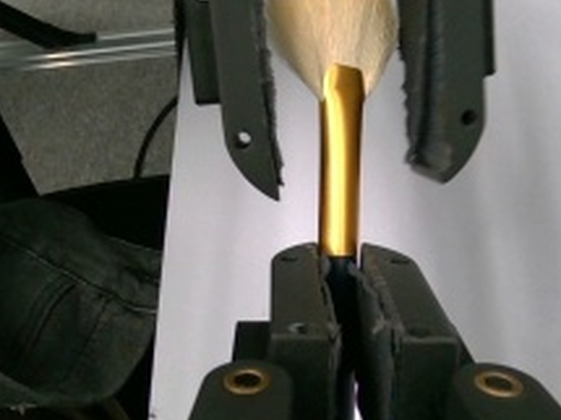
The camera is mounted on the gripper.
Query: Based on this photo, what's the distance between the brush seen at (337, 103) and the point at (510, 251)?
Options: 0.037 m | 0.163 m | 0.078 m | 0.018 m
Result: 0.163 m
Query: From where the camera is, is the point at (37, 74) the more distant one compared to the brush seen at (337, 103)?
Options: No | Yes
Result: Yes
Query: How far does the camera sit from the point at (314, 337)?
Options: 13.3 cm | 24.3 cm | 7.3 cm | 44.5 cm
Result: 7.3 cm
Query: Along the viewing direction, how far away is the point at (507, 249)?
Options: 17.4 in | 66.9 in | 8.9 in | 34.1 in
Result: 8.9 in
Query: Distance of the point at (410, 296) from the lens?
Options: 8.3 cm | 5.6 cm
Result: 8.3 cm
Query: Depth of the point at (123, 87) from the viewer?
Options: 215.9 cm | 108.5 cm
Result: 108.5 cm
